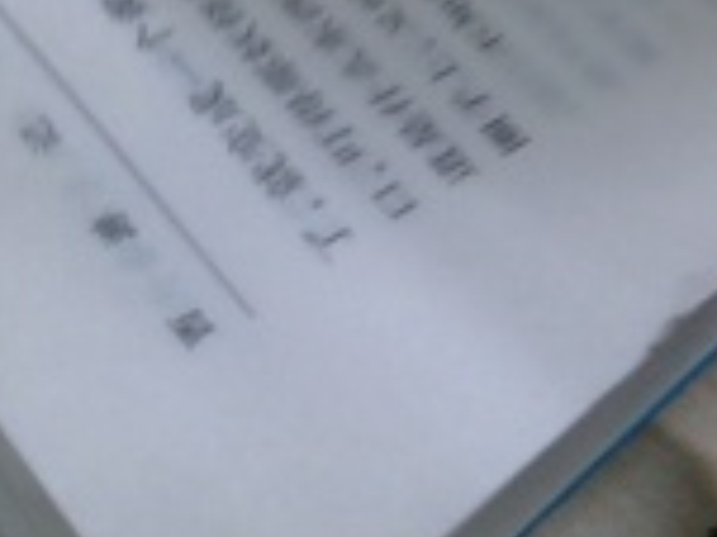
Relative to the camera, the page block at 258,444 sits at a depth of 0.064 m.
The spot at 2,178 sits 0.071 m from the camera.
The distance from the spot at 686,106 to the page block at 258,444 is 0.053 m.
Seen from the camera, the spot at 26,78 lies at a depth of 0.075 m.
As the crow flies, the spot at 686,7 to the spot at 263,35 is 0.038 m.
From where the picture was taken, the spot at 686,106 is about 0.094 m away.
Relative to the camera, the spot at 453,30 sits at a depth of 0.090 m.
Ranking the spot at 686,7 and the spot at 458,273 by depth, the farther comes out as the spot at 686,7.
